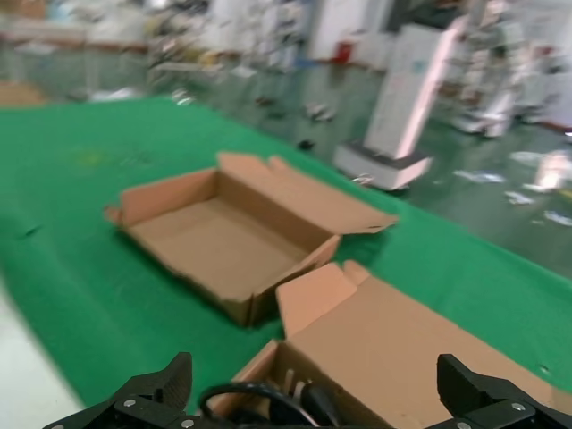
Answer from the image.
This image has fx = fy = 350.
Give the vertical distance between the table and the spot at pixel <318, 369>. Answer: 5.1 centimetres
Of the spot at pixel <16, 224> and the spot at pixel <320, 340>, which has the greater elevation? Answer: the spot at pixel <320, 340>
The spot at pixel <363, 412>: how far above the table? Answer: 4.6 centimetres
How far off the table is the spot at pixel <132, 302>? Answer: 0.0 centimetres
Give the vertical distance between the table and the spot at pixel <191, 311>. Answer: 0.0 centimetres
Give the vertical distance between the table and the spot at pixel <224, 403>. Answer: 4.1 centimetres
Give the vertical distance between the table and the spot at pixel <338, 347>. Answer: 4.4 centimetres
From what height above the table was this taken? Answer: 30.7 centimetres
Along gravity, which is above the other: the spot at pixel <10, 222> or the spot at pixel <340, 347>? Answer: the spot at pixel <340, 347>
